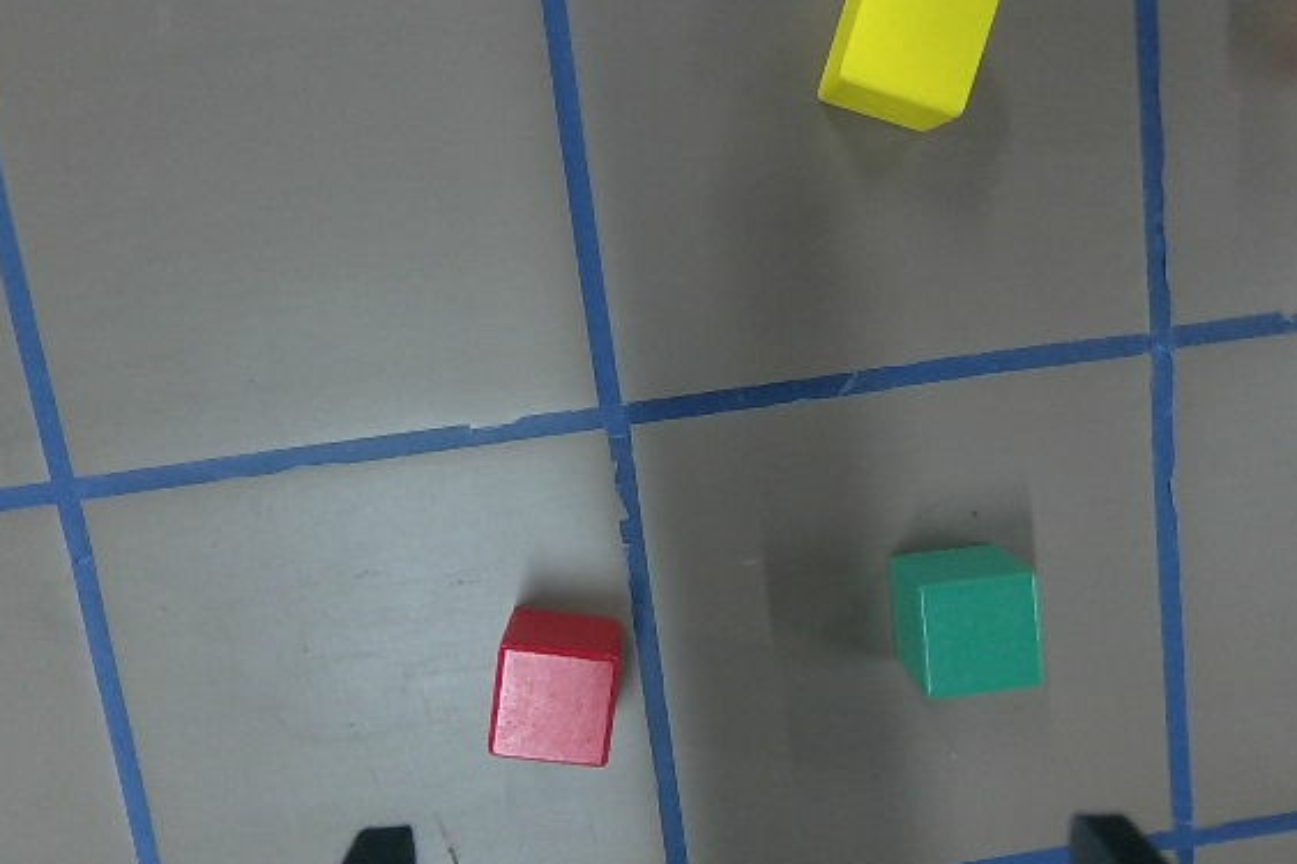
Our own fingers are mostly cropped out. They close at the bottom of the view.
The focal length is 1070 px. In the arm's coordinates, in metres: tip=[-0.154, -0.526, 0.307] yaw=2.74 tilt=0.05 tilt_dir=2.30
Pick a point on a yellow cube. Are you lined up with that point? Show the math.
Yellow cube: pixel (918, 17)
Spot straight below the gripper: (654, 497)
Error right in the picture ≈ 0.098 m
Error up in the picture ≈ 0.185 m
Picture right, in the arm's axes = (cos(yaw), sin(yaw)) = (cos(2.74), sin(2.74)) = (-0.920, 0.391)
Picture up, in the arm's axes = (-sin(yaw), cos(yaw)) = (-0.391, -0.920)
Move = error right · picture right + error up · picture up = 0.098 · (-0.920, 0.391) + 0.185 · (-0.391, -0.920) = (-0.162, -0.132) m
New position = tip + move = (-0.154, -0.526) + (-0.162, -0.132) = (-0.316, -0.658) m
Length of the move = √((-0.162)² + (-0.132)²) = 0.209 m
Lined up (within 0.02 m)? 0.209 ≥ 0.02, so no
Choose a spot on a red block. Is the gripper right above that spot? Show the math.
Red block: pixel (556, 696)
Spot straight below the gripper: (654, 497)
Error right in the picture ≈ -0.043 m
Error up in the picture ≈ -0.071 m
Picture right, in the arm's axes = (cos(yaw), sin(yaw)) = (cos(2.74), sin(2.74)) = (-0.920, 0.391)
Picture up, in the arm's axes = (-sin(yaw), cos(yaw)) = (-0.391, -0.920)
Move = error right · picture right + error up · picture up = -0.043 · (-0.920, 0.391) + (-0.071) · (-0.391, -0.920) = (0.067, 0.049) m
New position = tip + move = (-0.154, -0.526) + (0.067, 0.049) = (-0.087, -0.477) m
Length of the move = √(0.067² + 0.049²) = 0.083 m
Lined up (within 0.02 m)? 0.083 ≥ 0.02, so no
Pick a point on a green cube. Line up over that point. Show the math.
Green cube: pixel (964, 604)
Spot straight below the gripper: (654, 497)
Error right in the picture ≈ 0.122 m
Error up in the picture ≈ -0.038 m
Picture right, in the arm's axes = (cos(yaw), sin(yaw)) = (cos(2.74), sin(2.74)) = (-0.920, 0.391)
Picture up, in the arm's axes = (-sin(yaw), cos(yaw)) = (-0.391, -0.920)
Move = error right · picture right + error up · picture up = 0.122 · (-0.920, 0.391) + (-0.038) · (-0.391, -0.920) = (-0.097, 0.083) m
New position = tip + move = (-0.154, -0.526) + (-0.097, 0.083) = (-0.251, -0.443) m
Length of the move = √((-0.097)² + 0.083²) = 0.128 m
Lined up to begin with (within 0.02 m)? 0.128 ≥ 0.02, so no
